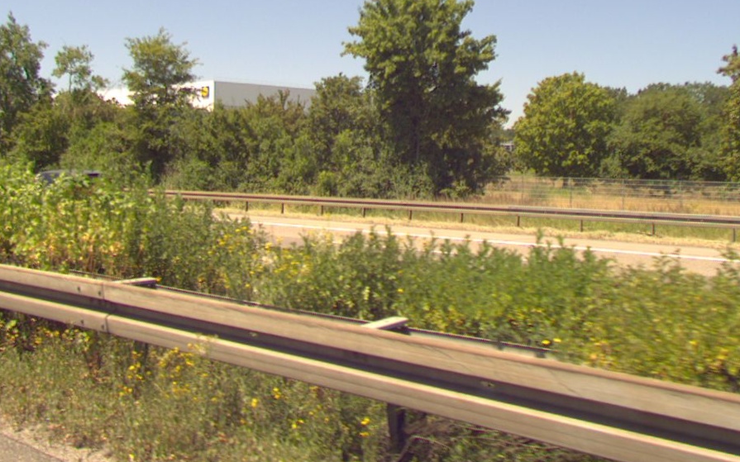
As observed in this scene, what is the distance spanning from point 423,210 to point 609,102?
41.2m

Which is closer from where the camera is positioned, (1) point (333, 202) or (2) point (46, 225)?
(2) point (46, 225)

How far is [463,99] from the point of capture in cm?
2956

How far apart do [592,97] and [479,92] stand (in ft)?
116

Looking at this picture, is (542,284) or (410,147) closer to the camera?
(542,284)

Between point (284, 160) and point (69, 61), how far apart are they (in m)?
19.8

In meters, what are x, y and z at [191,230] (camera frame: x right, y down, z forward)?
(-1.38, -0.01, 6.30)

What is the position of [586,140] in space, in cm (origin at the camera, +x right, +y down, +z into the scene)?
(1633, -668, 6289)

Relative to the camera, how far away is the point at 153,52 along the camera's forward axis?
130 ft

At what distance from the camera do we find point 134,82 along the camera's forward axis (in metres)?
40.4

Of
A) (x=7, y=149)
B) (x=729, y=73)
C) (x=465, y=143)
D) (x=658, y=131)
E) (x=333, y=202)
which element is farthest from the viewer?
(x=658, y=131)

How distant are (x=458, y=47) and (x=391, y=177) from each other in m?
5.35

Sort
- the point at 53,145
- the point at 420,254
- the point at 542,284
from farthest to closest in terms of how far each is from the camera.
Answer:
the point at 53,145 > the point at 420,254 > the point at 542,284

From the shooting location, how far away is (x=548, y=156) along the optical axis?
63.2m

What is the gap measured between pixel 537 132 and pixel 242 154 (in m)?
32.1

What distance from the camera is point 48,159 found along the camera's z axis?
47.8 meters

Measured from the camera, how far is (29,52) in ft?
171

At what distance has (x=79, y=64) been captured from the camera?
47.8 metres

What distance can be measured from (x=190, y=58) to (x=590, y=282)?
32.5m

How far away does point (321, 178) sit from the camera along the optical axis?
35149mm

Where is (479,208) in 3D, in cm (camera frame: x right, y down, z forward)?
(332, -68, 2542)

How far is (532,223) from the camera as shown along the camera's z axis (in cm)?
2691
